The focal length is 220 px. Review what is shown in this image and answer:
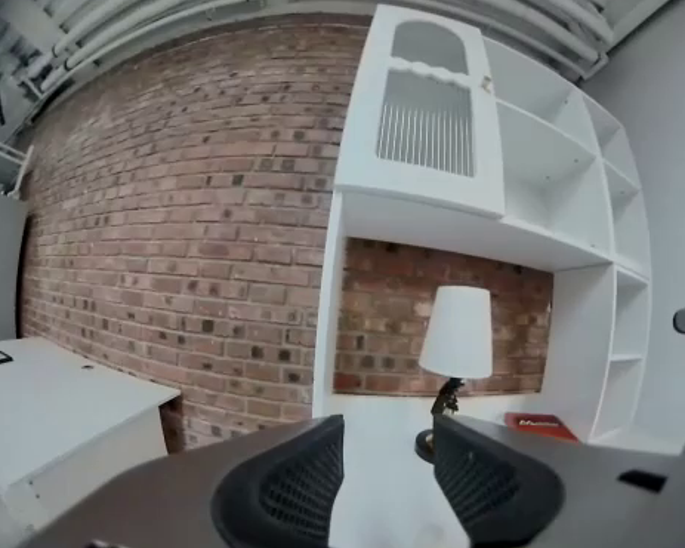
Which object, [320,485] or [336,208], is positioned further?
[336,208]

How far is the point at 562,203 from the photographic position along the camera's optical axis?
0.517 metres

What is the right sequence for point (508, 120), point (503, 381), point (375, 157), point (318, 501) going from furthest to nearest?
point (503, 381) > point (508, 120) > point (375, 157) > point (318, 501)

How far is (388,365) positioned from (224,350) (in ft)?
1.706

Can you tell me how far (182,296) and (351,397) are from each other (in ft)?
2.081

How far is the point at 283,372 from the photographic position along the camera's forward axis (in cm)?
64.5

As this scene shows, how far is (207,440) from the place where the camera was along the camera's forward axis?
62.8 cm

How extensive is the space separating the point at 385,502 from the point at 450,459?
0.532 metres

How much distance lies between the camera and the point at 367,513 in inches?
13.41

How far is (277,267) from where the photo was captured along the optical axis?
689 millimetres

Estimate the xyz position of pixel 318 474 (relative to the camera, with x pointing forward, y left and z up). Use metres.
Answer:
(0.067, 0.013, -0.076)

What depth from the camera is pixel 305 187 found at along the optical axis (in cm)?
71.6

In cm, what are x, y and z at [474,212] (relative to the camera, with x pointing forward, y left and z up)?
(35.2, -22.9, 11.7)

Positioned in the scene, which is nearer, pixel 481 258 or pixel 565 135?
pixel 565 135

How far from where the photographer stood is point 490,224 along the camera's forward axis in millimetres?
374

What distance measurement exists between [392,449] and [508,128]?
0.879 meters

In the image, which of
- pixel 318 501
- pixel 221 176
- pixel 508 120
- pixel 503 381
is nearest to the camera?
pixel 318 501

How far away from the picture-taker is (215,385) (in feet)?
2.142

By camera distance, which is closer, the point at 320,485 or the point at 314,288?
the point at 320,485

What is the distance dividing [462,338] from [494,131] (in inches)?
16.95

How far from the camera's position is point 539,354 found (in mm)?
591

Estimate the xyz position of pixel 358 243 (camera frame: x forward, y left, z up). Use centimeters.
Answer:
(68.0, -4.8, 9.2)

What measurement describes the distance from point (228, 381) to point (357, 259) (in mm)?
563
